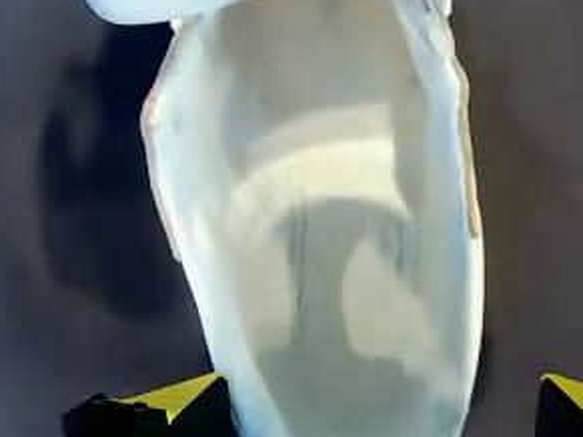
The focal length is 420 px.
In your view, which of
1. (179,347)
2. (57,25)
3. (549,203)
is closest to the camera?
(549,203)

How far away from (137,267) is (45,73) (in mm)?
142

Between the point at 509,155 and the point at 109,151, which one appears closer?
the point at 509,155

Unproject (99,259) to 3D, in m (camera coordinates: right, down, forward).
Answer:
(-0.107, 0.021, 0.215)

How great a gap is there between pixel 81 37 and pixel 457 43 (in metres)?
0.222

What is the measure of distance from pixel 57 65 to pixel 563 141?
0.982 ft

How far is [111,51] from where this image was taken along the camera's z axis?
219 millimetres

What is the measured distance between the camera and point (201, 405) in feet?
0.308

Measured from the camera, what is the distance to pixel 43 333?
221 mm

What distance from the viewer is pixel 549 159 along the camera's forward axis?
0.183m

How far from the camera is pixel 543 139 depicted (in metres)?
0.184

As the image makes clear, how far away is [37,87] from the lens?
0.745 feet

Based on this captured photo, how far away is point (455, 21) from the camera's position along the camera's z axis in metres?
0.192

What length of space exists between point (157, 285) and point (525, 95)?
0.214m

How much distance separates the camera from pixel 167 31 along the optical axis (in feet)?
0.704

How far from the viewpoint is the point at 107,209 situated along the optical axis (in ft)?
0.705

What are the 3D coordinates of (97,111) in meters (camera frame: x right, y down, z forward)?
(-0.114, -0.060, 0.218)

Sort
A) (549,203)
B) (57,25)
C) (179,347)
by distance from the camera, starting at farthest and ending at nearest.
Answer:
1. (57,25)
2. (179,347)
3. (549,203)

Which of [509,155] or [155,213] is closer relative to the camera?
[509,155]

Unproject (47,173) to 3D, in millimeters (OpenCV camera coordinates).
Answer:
(-149, -27, 222)

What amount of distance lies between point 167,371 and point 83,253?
3.11 inches

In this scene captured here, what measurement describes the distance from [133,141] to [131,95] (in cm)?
2.6
